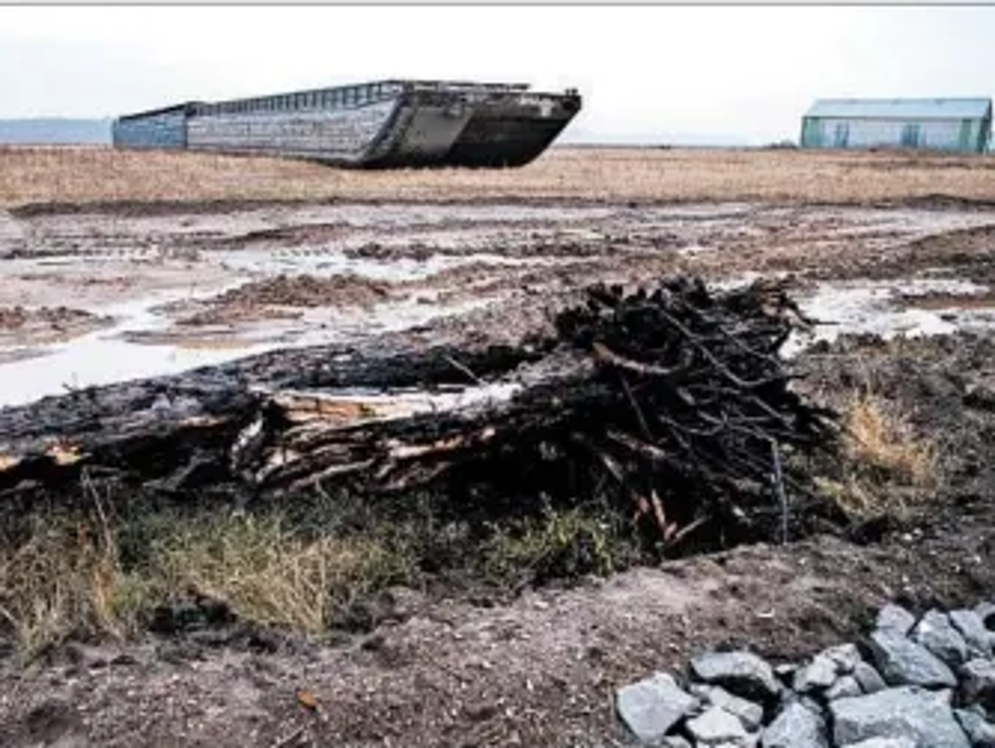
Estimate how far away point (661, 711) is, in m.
3.607
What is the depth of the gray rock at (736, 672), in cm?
385.2
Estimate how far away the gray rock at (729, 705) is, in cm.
373.4
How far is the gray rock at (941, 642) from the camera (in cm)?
416.0
